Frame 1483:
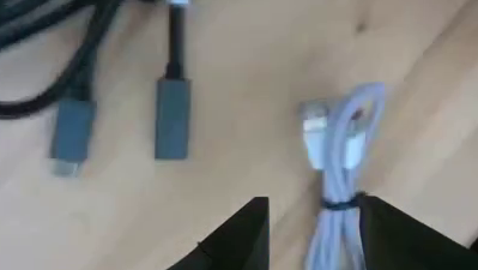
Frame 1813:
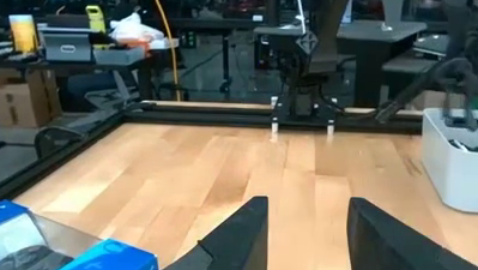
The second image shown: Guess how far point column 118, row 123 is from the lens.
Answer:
813 millimetres.
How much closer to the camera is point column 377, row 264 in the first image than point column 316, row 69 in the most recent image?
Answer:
621 millimetres.
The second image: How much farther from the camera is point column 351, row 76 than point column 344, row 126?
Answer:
404 millimetres.
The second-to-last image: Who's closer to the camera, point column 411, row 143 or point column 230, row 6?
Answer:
Point column 230, row 6.
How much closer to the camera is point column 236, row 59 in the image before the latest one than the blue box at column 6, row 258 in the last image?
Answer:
166 millimetres.
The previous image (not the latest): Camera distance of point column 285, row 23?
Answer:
172 millimetres.
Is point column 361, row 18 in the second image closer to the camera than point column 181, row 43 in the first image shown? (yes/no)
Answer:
No.
